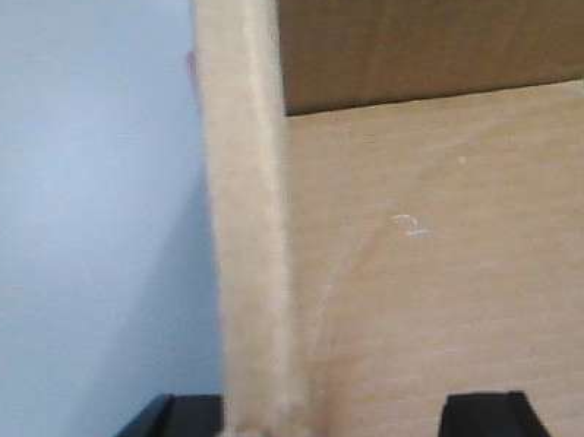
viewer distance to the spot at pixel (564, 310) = 11.2 inches
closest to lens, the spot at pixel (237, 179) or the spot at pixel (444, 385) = the spot at pixel (237, 179)
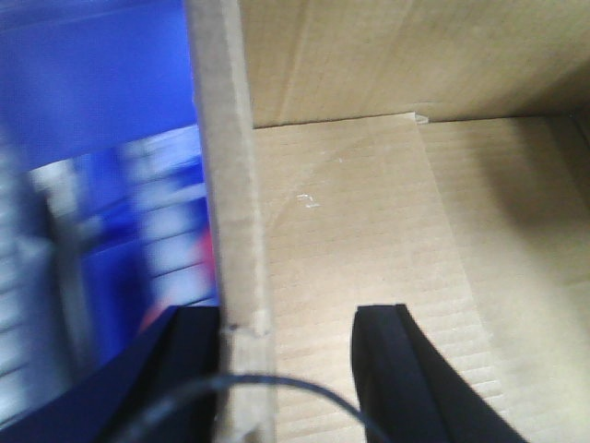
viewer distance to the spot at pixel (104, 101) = 15.5 inches
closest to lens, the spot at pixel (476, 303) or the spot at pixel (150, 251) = the spot at pixel (476, 303)
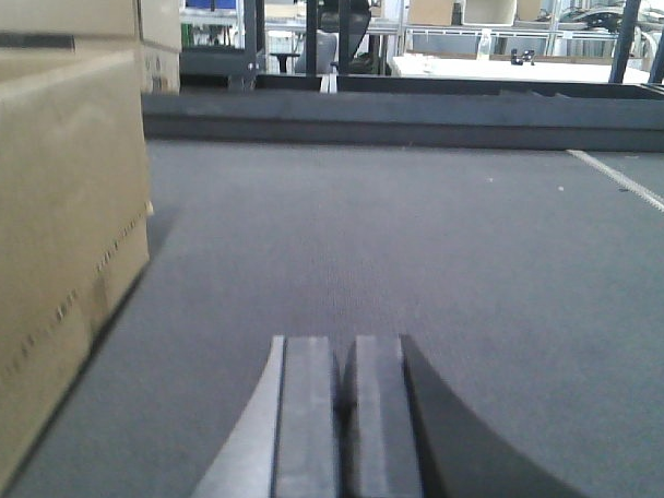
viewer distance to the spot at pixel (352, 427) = 3.6 inches
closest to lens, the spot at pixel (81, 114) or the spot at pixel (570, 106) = the spot at pixel (81, 114)
